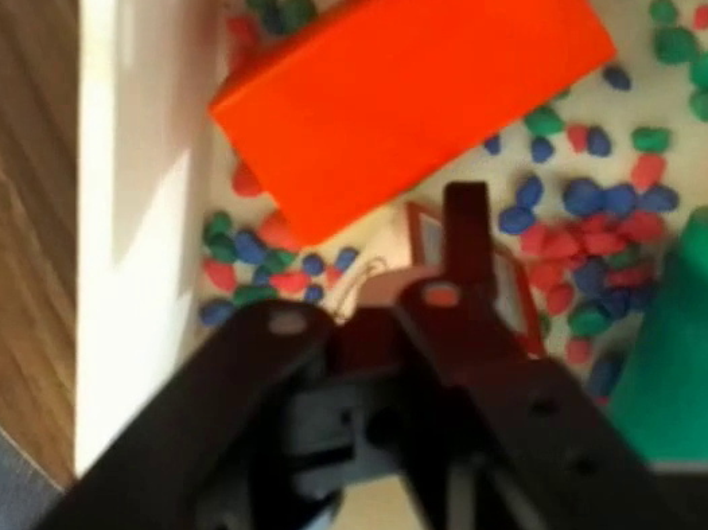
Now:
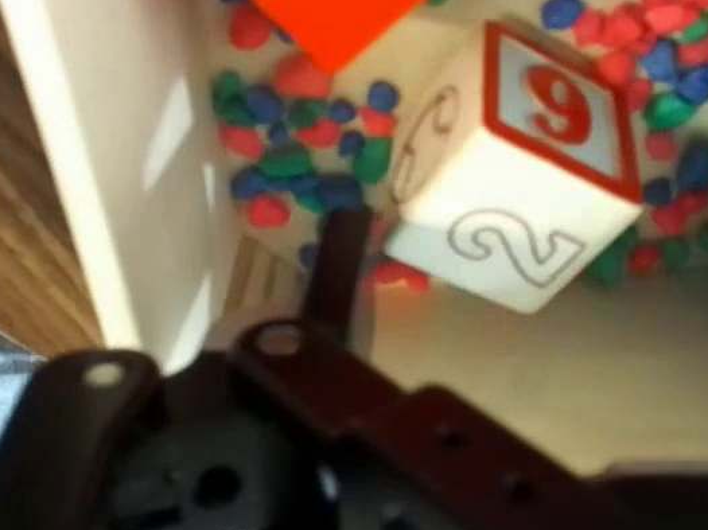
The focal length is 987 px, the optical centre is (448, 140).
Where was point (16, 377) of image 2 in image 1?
out of view
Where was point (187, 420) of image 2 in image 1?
on the gripper
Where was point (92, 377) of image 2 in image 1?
on the gripper
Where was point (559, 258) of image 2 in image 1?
hidden
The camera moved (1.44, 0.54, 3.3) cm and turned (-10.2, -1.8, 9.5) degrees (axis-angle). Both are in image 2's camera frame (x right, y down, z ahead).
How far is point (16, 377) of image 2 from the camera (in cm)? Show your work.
Same point in image 1: out of view, so can't triangulate
Depth by eye: about 105.5 cm
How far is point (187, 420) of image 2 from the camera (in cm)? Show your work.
Same point in image 1: it moves with the camera, so can't triangulate
Depth by eye: about 11.0 cm
